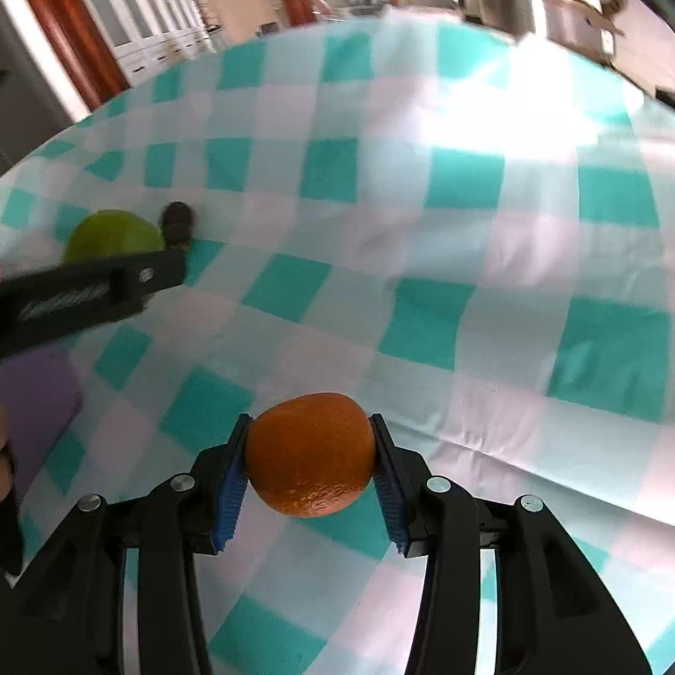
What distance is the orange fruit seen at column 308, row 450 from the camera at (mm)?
91 mm
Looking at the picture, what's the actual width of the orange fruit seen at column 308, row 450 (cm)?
4.1 cm
